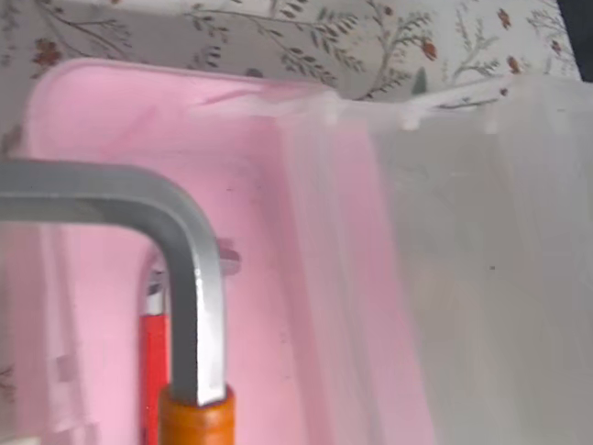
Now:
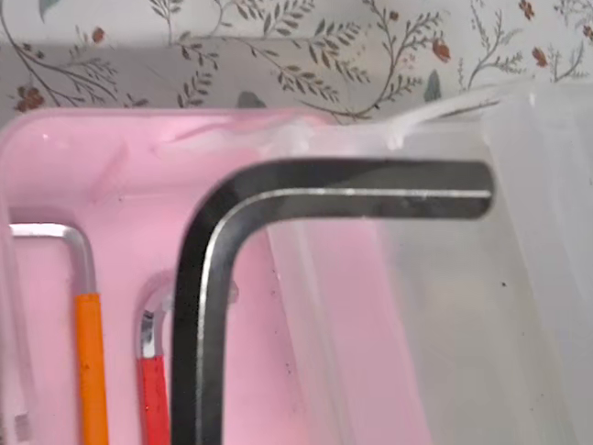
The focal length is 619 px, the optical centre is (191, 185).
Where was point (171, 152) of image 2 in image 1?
[199, 116]
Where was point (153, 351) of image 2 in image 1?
[159, 310]
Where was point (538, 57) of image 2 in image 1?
[512, 65]
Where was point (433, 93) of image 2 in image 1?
[420, 88]
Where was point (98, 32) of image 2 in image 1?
out of view
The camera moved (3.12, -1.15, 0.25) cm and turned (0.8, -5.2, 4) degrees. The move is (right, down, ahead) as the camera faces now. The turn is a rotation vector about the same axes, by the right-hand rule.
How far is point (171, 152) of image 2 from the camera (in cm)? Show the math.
Match in image 1: (199, 116)
Lens distortion: small
Corrected for the turn = (199, 116) rotated by (-0.8, 5.2, -4) degrees = (251, 122)
Parallax in x = 251 - 171 = 80 px
Pixels from centre = 251 - 191 = 60 px
Depth = (focal length * move right - pixels from centre * move ahead) / parallax = (619 * 3.12 - 60 * 0.25) / 80 = (1931.28 - 15) / 80 = 1916.28 / 80 = 24.0 cm
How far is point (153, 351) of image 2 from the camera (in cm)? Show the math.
Match in image 1: (159, 310)
Lens distortion: small, but non-square pixels can throw off triangulation
Estimated depth: about 26.5 cm
